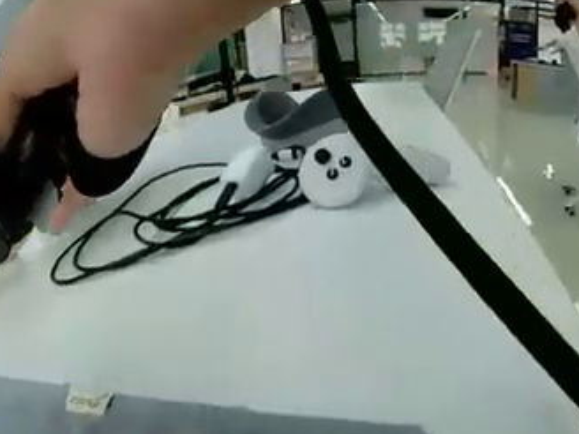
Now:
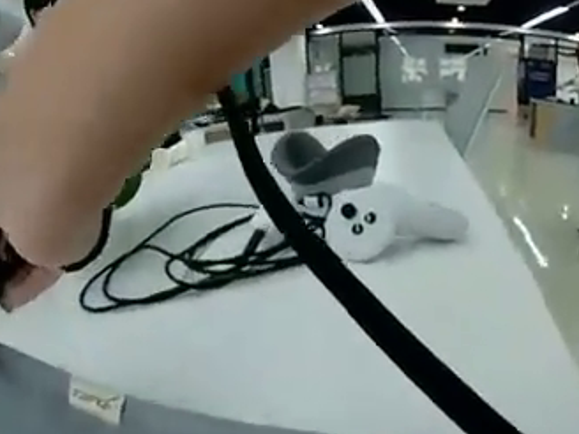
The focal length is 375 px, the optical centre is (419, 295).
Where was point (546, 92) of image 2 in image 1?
[527, 54]
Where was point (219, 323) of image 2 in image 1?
[188, 280]
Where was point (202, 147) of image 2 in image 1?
[176, 119]
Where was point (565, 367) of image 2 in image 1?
[562, 306]
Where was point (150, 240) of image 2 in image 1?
[124, 206]
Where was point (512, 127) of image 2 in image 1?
[493, 89]
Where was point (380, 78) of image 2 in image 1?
[357, 45]
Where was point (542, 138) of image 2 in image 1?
[524, 99]
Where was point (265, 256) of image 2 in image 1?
[237, 209]
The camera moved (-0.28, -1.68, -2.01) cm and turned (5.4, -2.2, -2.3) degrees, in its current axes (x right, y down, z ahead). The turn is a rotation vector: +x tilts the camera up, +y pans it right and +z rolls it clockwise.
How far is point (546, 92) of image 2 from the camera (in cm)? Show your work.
Same point in image 1: (527, 54)
Lens distortion: too large to triangulate
Depth ≈ 494.1 cm
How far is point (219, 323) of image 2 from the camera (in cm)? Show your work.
Same point in image 1: (188, 280)
Lens distortion: too large to triangulate
Depth ≈ 25.8 cm
